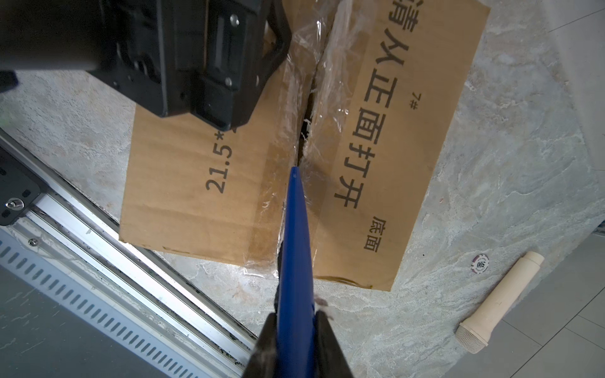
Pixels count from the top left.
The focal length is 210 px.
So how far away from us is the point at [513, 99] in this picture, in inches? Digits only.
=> 14.8
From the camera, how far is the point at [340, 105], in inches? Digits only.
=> 5.7
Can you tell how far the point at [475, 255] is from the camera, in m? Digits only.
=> 0.431
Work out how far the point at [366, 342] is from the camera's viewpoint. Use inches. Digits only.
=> 16.8
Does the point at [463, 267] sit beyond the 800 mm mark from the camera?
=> nope
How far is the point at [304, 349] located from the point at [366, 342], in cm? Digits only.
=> 44.2
